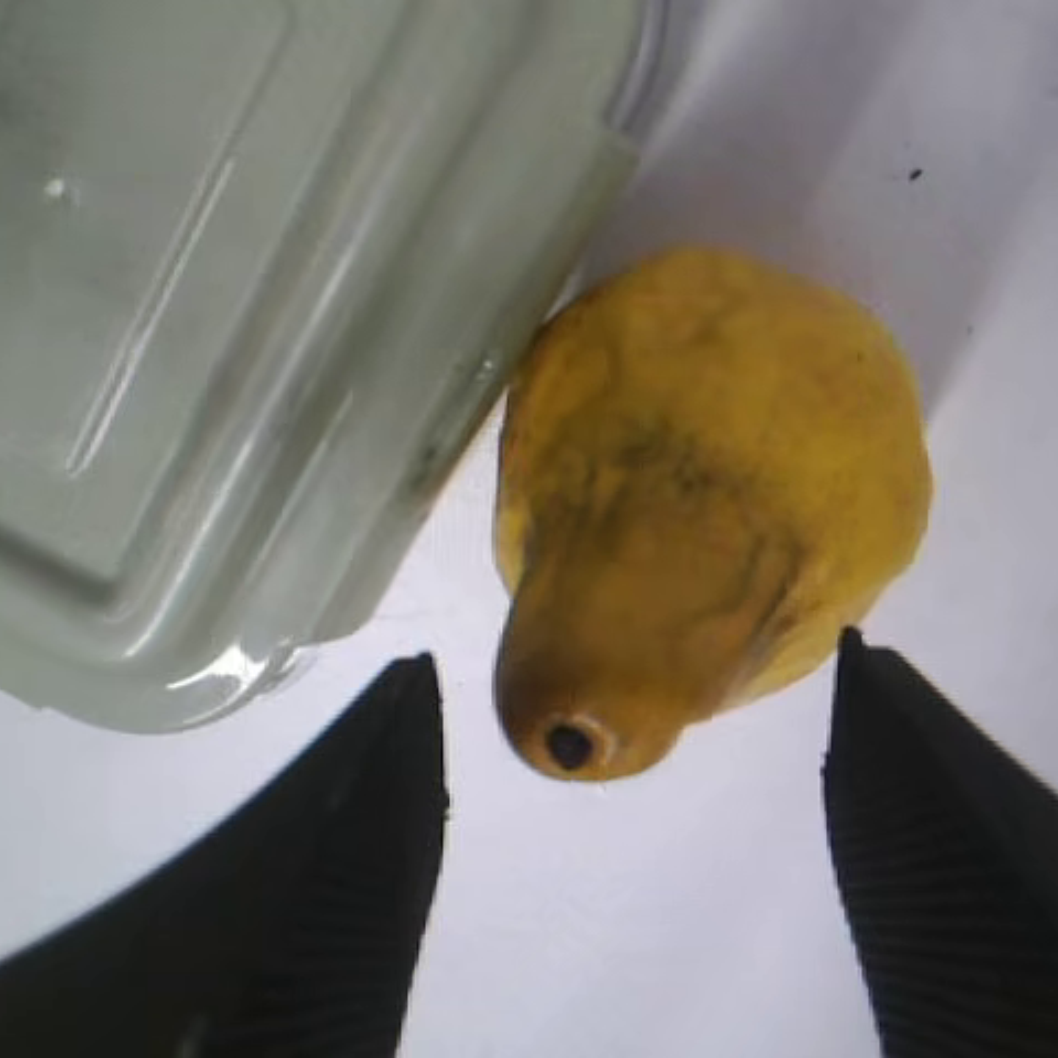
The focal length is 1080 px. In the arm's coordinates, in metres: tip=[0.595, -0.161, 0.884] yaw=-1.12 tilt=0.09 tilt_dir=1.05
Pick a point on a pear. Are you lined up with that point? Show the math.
Pear: at (708, 519)
Where the gripper would land: (636, 705)
Offset right in the image ≈ 0.009 m
Offset up in the image ≈ 0.014 m
Image right, in the arm's axes = (cos(yaw), sin(yaw)) = (cos(-1.12), sin(-1.12)) = (0.436, -0.900)
Image up, in the arm's axes = (-sin(yaw), cos(yaw)) = (0.900, 0.436)
Move = offset right · image right + offset up · image up = 0.009 · (0.436, -0.900) + 0.014 · (0.900, 0.436) = (0.017, -0.002) m
New position = tip + move = (0.595, -0.161) + (0.017, -0.002) = (0.612, -0.163) m
Distance to move = √(0.017² + (-0.002)²) = 0.017 m
Lined up (within 0.02 m)? 0.017 < 0.02, so yes
